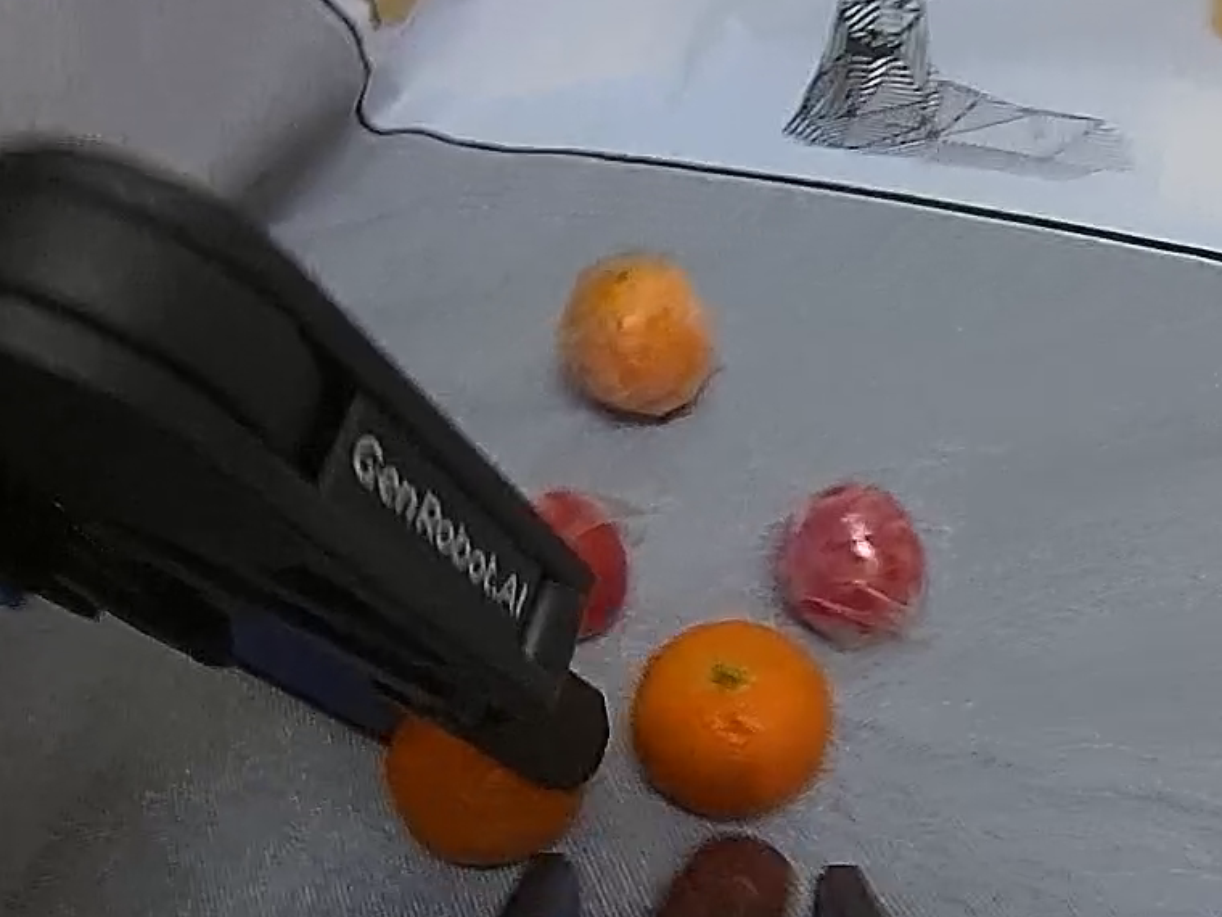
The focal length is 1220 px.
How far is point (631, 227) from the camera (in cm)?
37.7
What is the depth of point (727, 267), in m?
0.358
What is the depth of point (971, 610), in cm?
26.0
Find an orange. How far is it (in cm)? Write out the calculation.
Position in the image: (729, 700)
Endpoints: (632, 719), (830, 719)
Size in pixels = 830 - 632 = 198 px
Actual size ≈ 3.6 cm
Distance = focal length * actual size / size in pixels = 1220 * 3.6 / 198 = 22.2 cm
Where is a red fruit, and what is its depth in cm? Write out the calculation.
Position in the image: (846, 549)
Endpoints: (851, 483), (851, 644)
Size in pixels = 644 - 483 = 161 px
Actual size ≈ 3.3 cm
Distance = focal length * actual size / size in pixels = 1220 * 3.3 / 161 = 25.0 cm
